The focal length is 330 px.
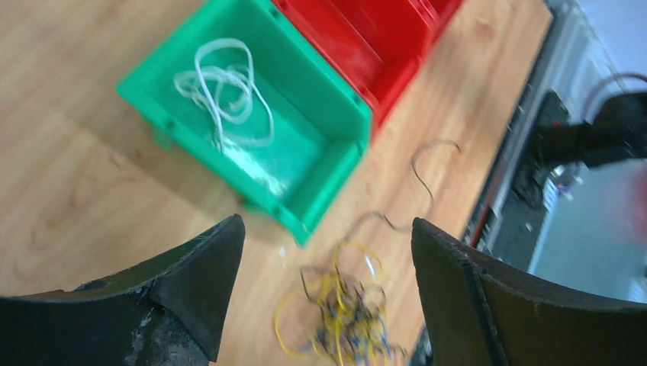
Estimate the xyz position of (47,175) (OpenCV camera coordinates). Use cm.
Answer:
(-20.2, -0.7, 23.4)

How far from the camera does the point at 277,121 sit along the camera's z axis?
0.317 metres

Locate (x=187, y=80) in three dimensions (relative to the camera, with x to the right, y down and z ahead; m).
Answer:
(-0.112, -0.083, 0.258)

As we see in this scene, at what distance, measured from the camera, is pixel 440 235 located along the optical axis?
0.382ft

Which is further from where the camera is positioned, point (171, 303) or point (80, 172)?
point (80, 172)

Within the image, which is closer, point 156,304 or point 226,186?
point 156,304

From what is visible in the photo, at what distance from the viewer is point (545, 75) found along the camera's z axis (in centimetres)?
55.2

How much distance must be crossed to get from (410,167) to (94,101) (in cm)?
32.0

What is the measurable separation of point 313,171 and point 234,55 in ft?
0.415

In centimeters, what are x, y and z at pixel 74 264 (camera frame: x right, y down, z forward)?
(-18.7, 5.8, 24.0)

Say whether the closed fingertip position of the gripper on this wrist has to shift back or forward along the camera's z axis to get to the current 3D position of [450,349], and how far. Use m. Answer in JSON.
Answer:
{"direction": "back", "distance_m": 0.047}

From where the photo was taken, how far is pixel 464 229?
446 millimetres

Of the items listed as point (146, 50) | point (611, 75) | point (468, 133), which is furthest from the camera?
point (611, 75)

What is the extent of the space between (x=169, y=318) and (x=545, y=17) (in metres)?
0.713

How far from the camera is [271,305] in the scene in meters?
0.311

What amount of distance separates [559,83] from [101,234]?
27.36 inches

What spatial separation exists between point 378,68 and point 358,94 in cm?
12.5

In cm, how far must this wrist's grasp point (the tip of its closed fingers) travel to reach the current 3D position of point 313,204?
13.7

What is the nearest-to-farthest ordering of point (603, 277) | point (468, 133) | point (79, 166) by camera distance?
point (79, 166) < point (468, 133) < point (603, 277)

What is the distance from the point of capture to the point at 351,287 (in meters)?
0.354

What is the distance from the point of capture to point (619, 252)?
2.150 feet

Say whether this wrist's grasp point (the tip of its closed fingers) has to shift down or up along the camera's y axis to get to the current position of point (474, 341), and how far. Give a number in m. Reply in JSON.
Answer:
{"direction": "down", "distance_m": 0.024}

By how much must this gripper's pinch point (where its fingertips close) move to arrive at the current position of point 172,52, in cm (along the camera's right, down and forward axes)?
(-9.6, -10.0, 5.3)

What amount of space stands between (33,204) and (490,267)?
28.8 cm

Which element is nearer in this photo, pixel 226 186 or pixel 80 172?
pixel 80 172

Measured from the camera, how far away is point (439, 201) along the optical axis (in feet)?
1.388

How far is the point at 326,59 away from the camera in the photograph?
0.257 m
